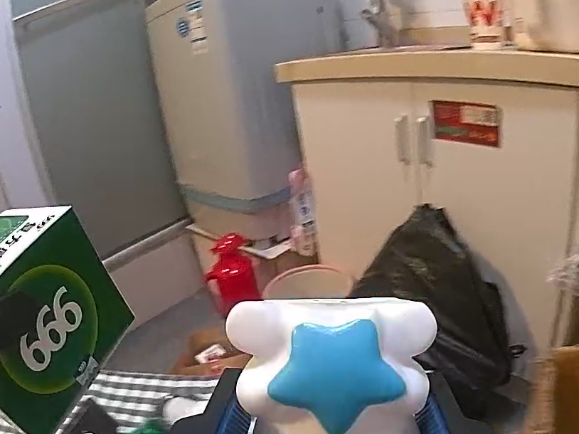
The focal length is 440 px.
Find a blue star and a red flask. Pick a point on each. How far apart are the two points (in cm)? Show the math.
Blue star: at (335, 372), depth ≈ 9.2 cm
Red flask: at (232, 275), depth ≈ 117.3 cm
Gap across the image ≈ 27.2 cm
Depth gap = 117.3 − 9.2 = 108.1 cm
Distance = √(gap across the image² + depth gap²) = √(27.2² + 108.1²) = 111.5 cm
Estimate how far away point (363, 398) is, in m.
0.09
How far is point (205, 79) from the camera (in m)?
1.07
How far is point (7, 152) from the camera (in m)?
1.01
